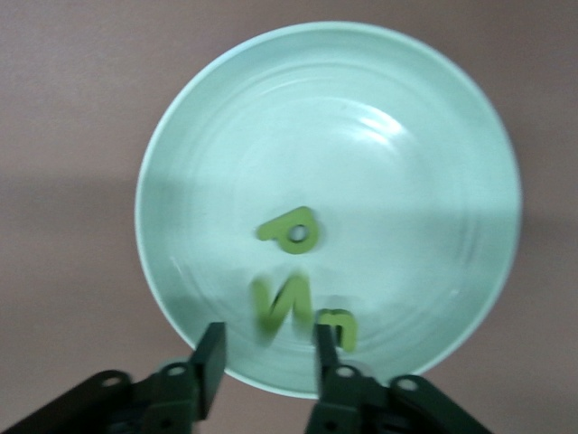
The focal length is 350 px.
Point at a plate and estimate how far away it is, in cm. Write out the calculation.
Position in the image: (406, 181)
Edge pixels: (138, 250), (515, 162)
Apparent span = √((515 - 138)² + (250 - 162)²) = 387 px
True span ≈ 19.8 cm
Distance = focal length × true span / apparent span = 350 × 19.8 / 387 = 17.9 cm
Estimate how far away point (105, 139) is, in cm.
19.5
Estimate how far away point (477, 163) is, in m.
0.185
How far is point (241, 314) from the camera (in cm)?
21.0
